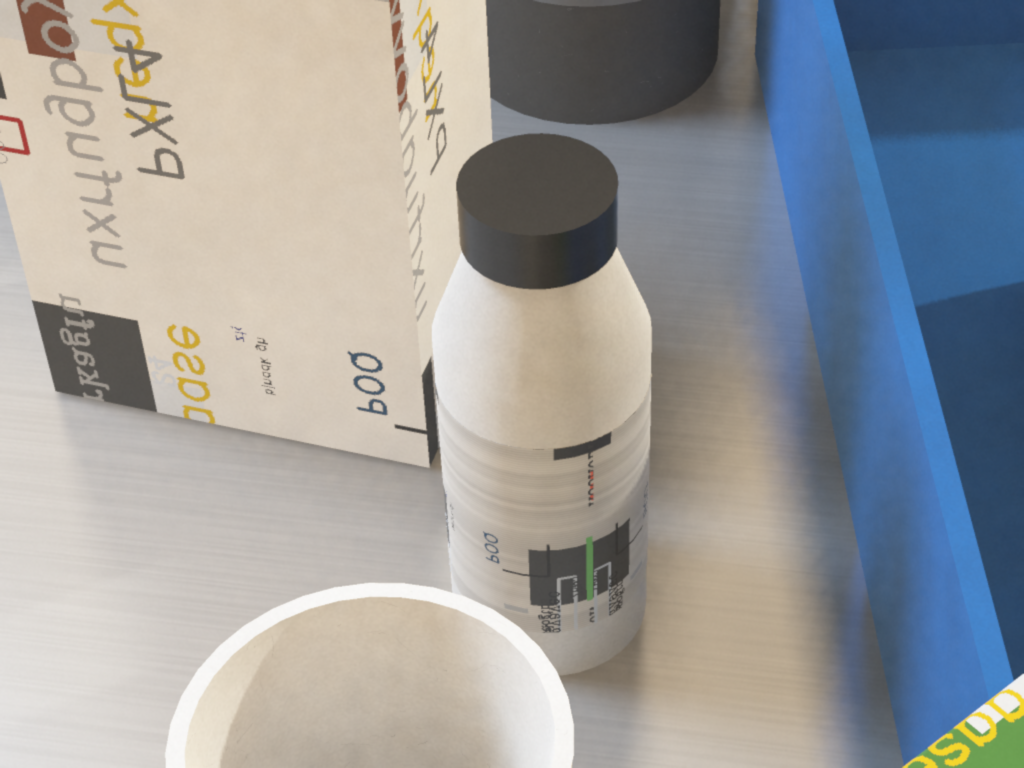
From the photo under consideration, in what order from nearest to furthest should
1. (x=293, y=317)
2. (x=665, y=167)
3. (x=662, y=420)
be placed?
(x=293, y=317) < (x=662, y=420) < (x=665, y=167)

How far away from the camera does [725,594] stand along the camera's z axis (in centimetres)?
46.5

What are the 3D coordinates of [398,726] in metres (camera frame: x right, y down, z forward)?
(-0.020, 0.061, 0.372)

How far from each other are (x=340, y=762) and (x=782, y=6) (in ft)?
0.867

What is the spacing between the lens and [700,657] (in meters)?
0.453

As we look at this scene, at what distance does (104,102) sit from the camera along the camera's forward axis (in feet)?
1.459

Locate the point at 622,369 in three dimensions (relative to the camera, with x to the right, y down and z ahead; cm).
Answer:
(2.1, -0.3, 39.6)

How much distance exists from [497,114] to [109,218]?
0.520ft

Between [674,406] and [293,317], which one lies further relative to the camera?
[674,406]

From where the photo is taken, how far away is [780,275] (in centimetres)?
54.2

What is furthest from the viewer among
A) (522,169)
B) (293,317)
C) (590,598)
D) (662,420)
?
(662,420)

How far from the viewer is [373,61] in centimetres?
41.5

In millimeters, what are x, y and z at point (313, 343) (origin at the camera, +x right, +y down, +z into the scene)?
(-46, -9, 477)

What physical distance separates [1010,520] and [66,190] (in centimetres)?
22.7

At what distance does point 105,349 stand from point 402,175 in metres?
0.107

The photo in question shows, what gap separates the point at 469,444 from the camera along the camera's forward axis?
0.408 meters

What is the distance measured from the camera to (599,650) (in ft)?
1.472

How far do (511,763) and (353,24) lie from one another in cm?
14.9

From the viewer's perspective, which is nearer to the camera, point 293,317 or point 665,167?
point 293,317

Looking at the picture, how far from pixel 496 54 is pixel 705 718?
0.738 ft

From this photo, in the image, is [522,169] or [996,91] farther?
[996,91]

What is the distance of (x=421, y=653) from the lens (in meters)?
0.360

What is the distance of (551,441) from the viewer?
0.400 metres
